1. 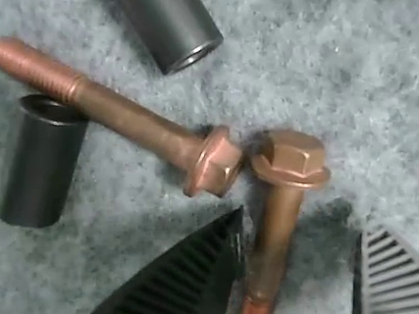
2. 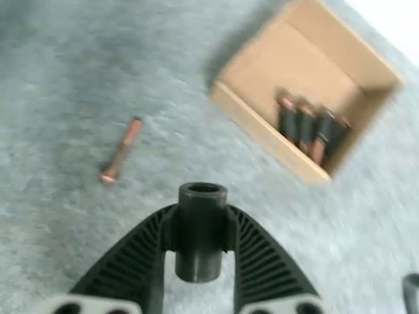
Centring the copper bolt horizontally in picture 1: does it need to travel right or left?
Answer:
Left
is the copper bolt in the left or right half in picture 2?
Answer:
Left
